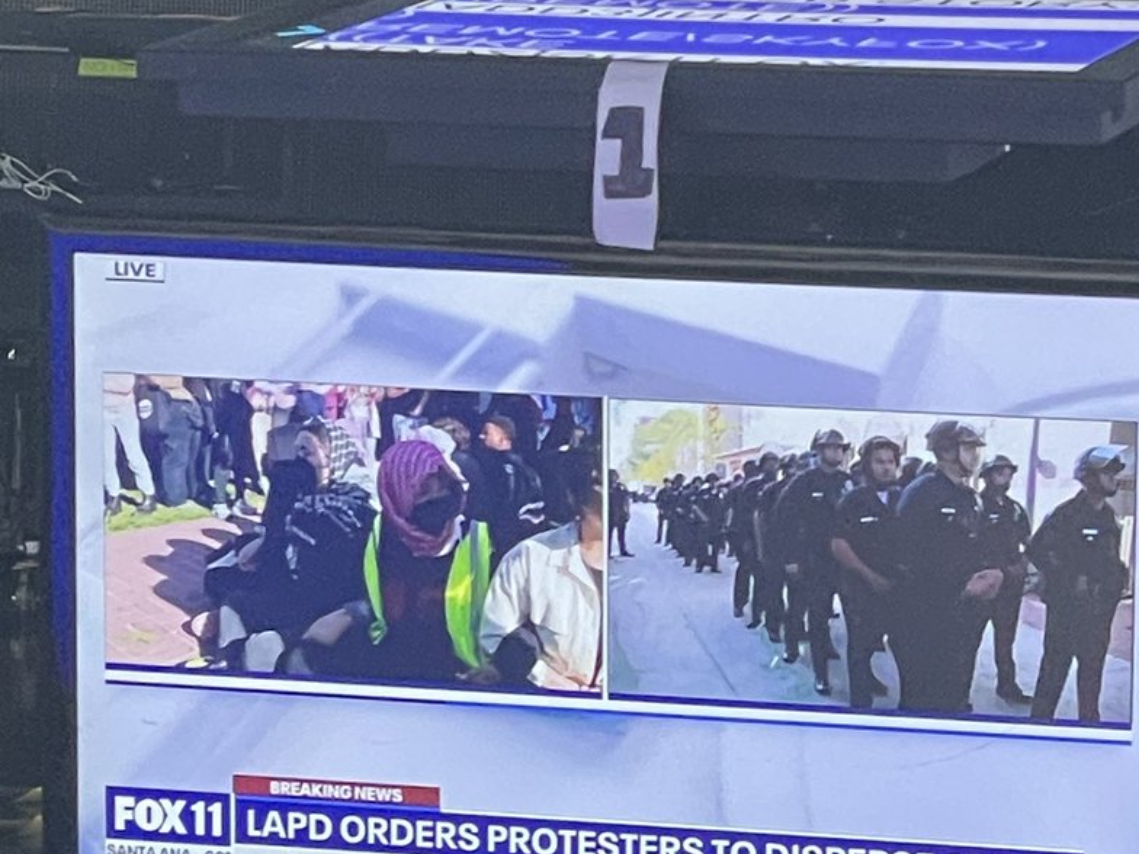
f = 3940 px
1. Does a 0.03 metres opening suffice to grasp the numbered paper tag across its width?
no
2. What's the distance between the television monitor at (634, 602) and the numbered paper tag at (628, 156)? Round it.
~0.3 metres
